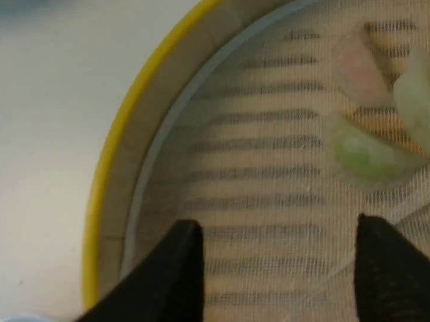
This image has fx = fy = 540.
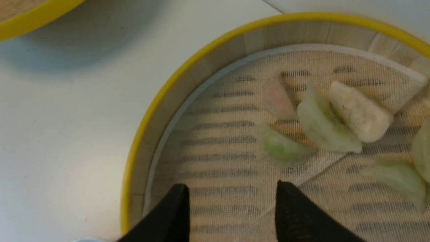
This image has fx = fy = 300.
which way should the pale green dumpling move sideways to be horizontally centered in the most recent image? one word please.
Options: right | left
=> left
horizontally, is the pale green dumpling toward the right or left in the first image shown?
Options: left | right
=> right
